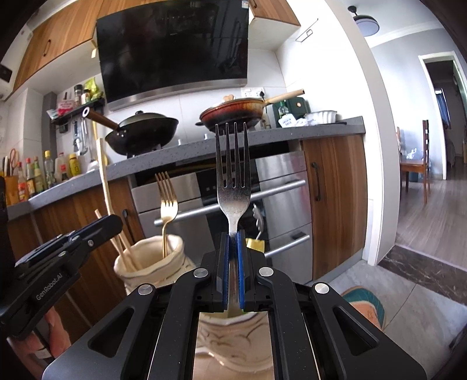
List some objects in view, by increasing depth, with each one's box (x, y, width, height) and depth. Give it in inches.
1. gold fork: [156, 172, 22, 86]; 8.1 in
2. stainless steel oven: [132, 151, 181, 133]; 23.6 in
3. black wok: [83, 107, 96, 50]; 24.2 in

